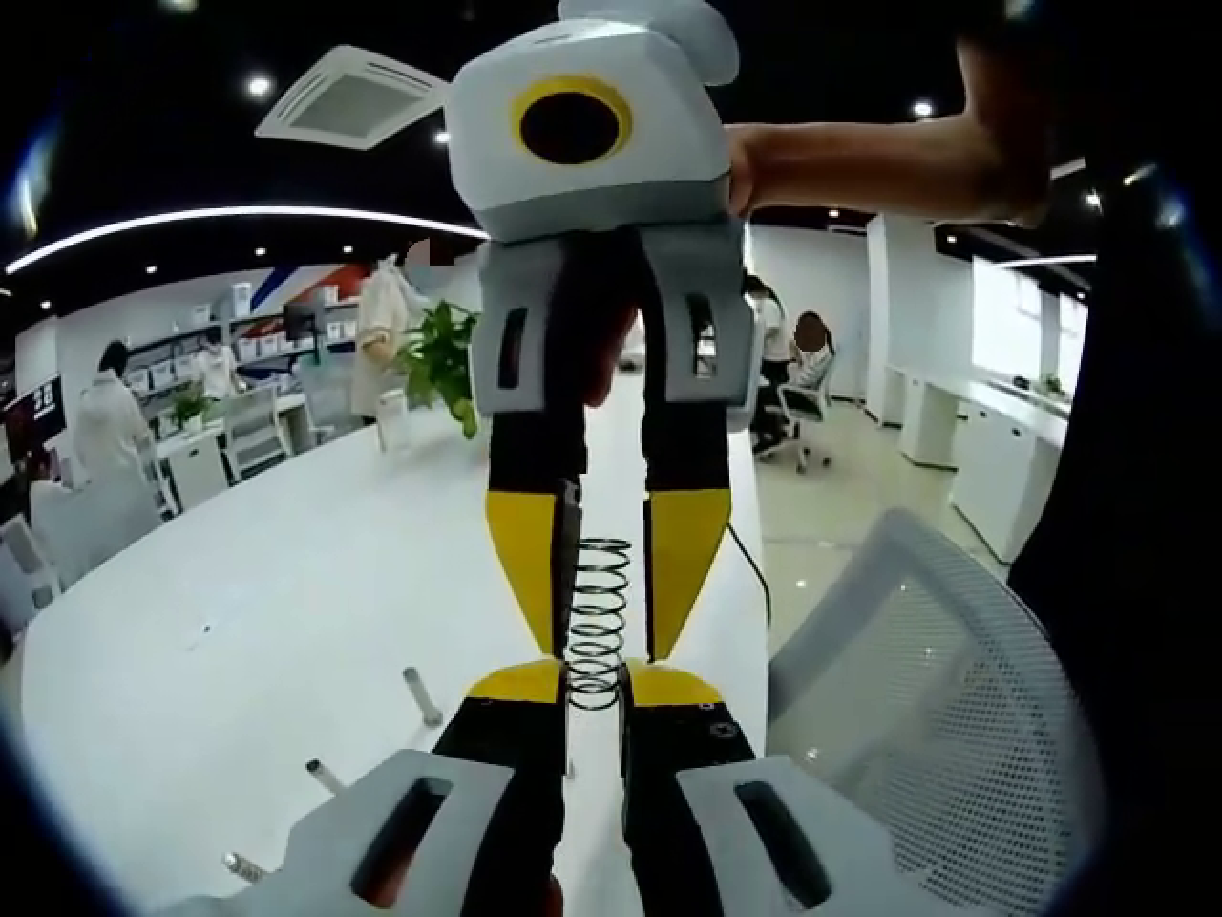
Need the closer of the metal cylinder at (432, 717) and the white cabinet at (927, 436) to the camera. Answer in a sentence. Between the metal cylinder at (432, 717) and the white cabinet at (927, 436), the one that comes first in depth is the metal cylinder.
